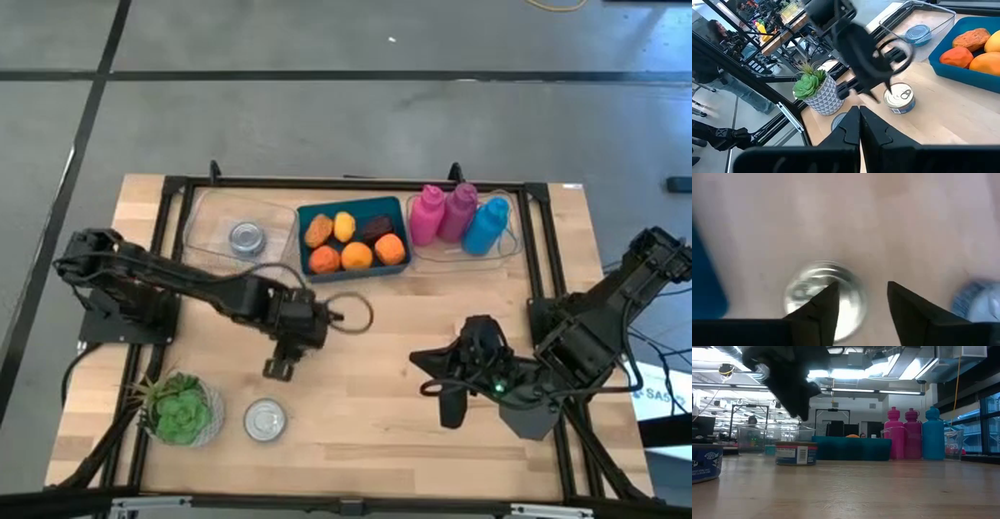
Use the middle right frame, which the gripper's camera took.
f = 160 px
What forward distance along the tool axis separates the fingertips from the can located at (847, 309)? Approx. 7.0 cm
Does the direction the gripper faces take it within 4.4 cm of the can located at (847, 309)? No
